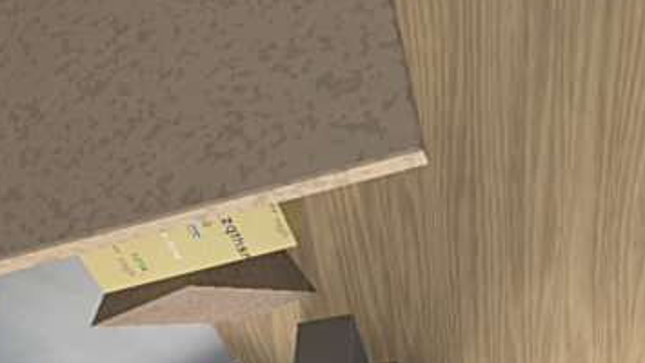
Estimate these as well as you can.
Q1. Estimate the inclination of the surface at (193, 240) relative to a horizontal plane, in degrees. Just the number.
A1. 0

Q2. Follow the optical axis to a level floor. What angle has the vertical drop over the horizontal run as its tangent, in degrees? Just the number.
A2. 55

